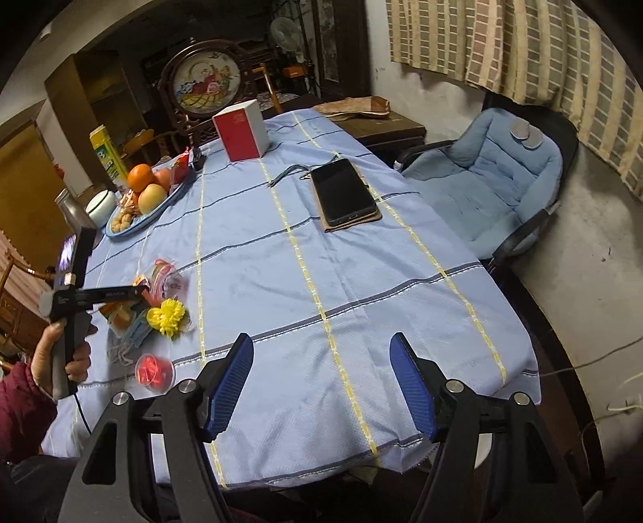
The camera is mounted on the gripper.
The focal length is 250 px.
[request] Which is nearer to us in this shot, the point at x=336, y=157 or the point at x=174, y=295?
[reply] The point at x=174, y=295 sits closer.
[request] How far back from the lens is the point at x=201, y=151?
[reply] It's roughly 68 cm from the lens.
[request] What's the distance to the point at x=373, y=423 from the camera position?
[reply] Roughly 19 cm.
